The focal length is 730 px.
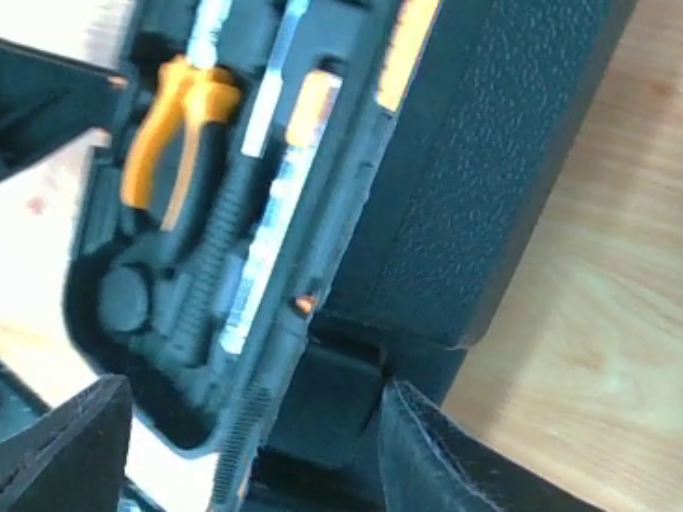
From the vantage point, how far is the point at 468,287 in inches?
6.20

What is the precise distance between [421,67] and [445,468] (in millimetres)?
83

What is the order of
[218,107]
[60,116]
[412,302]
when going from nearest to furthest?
[412,302] → [218,107] → [60,116]

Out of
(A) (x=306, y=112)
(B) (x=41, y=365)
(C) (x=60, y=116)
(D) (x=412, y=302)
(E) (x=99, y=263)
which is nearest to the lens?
(D) (x=412, y=302)

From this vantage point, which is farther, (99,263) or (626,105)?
(99,263)

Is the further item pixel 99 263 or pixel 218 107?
pixel 99 263

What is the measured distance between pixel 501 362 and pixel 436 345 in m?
0.12

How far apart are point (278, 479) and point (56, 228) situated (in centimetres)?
34.2

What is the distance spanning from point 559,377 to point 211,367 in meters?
0.16

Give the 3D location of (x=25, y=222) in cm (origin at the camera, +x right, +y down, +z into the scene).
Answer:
(-21.0, -2.2, 46.8)

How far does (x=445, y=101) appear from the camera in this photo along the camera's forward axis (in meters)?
0.15

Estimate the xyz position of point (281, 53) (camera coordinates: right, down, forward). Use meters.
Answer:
(-0.025, -0.082, 0.299)

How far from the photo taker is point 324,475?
157mm

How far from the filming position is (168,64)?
1.137 ft

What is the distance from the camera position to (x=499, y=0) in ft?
0.48

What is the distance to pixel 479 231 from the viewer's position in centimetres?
15.5

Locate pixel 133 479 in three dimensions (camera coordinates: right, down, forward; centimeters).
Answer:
(-11.9, 12.7, 39.7)

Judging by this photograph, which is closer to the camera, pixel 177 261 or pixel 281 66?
pixel 281 66

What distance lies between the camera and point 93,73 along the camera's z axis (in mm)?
352

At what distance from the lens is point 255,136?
0.31 metres

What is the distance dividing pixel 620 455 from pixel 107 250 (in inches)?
10.33

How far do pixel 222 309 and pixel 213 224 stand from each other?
0.04 metres

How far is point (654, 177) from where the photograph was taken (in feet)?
0.79
